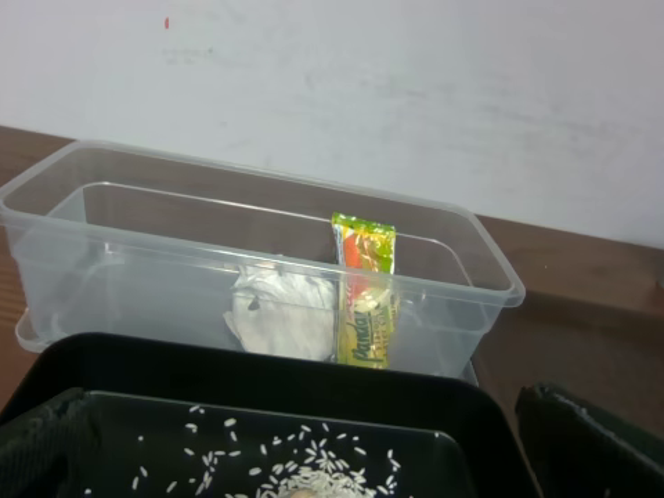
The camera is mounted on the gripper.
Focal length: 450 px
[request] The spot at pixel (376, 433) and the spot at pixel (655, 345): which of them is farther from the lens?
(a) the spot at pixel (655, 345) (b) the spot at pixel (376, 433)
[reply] a
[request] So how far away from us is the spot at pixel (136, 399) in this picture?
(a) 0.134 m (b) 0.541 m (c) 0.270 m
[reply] c
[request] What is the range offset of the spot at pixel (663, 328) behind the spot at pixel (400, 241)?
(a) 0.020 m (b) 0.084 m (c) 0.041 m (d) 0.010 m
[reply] b
